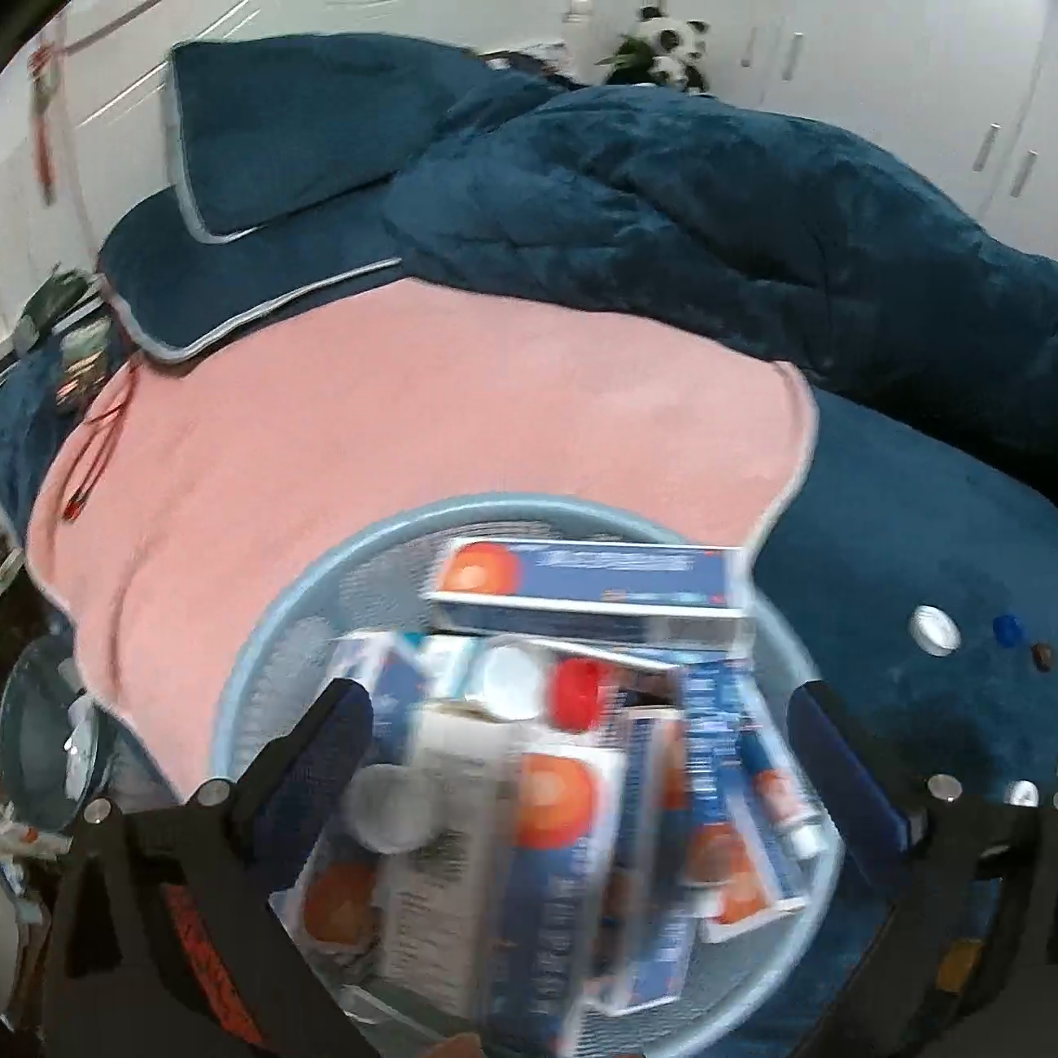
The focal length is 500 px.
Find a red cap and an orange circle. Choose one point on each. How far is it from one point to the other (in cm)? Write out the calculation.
Red cap: at (584, 681), depth ≈ 17.4 cm
Orange circle: at (485, 567), depth ≈ 18.8 cm
Offset in the image plane ≈ 5.5 cm
Depth offset = 18.8 - 17.4 = 1.4 cm
Straight-line distance = √(offset in the image plane² + depth offset²) = √(5.5² + 1.4²) = 5.7 cm
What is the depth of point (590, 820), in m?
0.14
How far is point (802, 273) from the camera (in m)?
0.40
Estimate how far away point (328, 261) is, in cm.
39.0
